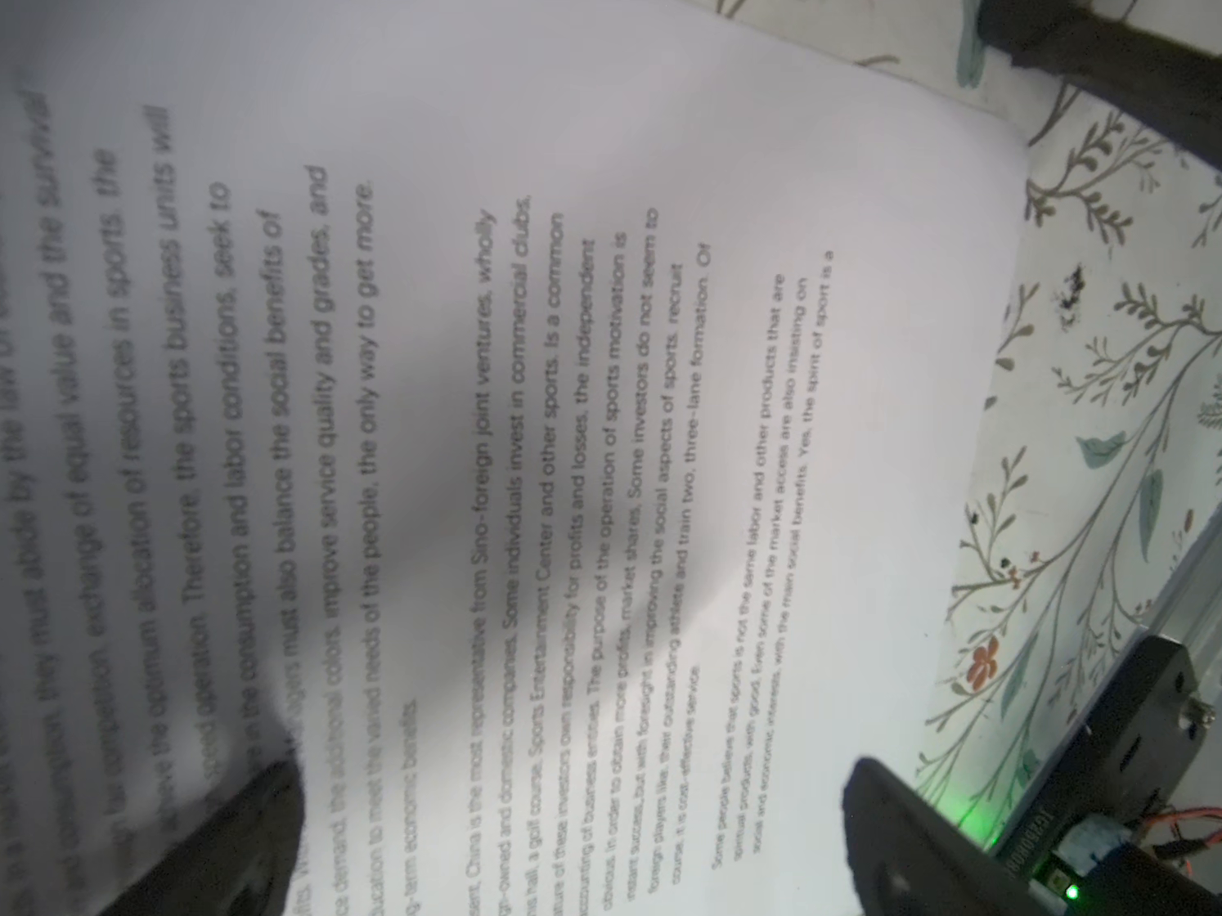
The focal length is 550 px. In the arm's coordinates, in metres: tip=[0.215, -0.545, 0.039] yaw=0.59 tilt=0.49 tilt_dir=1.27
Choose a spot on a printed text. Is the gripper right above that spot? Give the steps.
Printed text: pixel (550, 496)
Where the gripper would land: (525, 724)
Offset right in the image ≈ 0.005 m
Offset up in the image ≈ 0.045 m
Image right, in the arm's axes = (cos(yaw), sin(yaw)) = (cos(0.59), sin(0.59)) = (0.831, 0.556)
Image up, in the arm's axes = (-sin(yaw), cos(yaw)) = (-0.556, 0.831)
Move = offset right × image right + offset up × image up = 0.005 × (0.831, 0.556) + 0.045 × (-0.556, 0.831) = (-0.021, 0.040) m
Target = tip + move = (0.215, -0.545) + (-0.021, 0.040) = (0.194, -0.505) m
Length of the move = √((-0.021)² + 0.040²) = 0.045 m
Lined up (within 0.02 m)? 0.045 ≥ 0.02, so no
